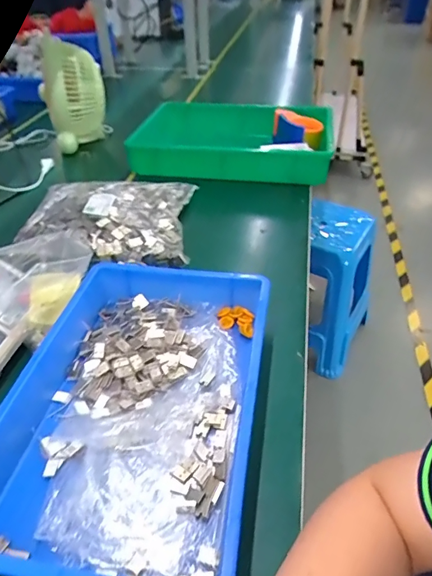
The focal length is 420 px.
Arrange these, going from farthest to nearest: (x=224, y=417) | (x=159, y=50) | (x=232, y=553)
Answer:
(x=159, y=50) → (x=224, y=417) → (x=232, y=553)

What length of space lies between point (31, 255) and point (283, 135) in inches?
28.03

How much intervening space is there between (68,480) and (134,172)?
0.713 metres

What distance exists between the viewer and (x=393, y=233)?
2059 mm

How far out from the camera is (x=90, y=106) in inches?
39.93

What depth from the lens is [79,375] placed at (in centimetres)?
50.3

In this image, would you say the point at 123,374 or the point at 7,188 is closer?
the point at 123,374

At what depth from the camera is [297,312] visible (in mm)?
586

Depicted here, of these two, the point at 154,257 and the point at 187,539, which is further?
the point at 154,257

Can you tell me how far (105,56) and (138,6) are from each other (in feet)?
1.106

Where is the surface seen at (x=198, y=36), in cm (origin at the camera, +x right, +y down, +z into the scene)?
(-6.7, -95.7, 159.6)

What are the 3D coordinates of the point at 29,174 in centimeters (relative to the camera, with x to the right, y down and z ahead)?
(-41.5, -25.2, 93.3)

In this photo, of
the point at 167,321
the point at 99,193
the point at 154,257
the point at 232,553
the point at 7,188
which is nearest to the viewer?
the point at 232,553

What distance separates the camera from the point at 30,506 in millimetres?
386

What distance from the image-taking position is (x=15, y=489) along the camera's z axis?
40.2 cm

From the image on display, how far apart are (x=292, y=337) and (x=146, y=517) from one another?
0.917 ft

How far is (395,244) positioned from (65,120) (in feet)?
5.290

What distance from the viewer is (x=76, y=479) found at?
39.7 cm

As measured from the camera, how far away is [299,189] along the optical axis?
87.9 cm

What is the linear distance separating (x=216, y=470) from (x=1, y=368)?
0.934ft

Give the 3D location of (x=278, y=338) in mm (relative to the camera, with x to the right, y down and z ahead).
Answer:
(82, 67, 549)

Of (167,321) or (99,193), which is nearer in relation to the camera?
(167,321)

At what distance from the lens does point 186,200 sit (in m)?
0.793
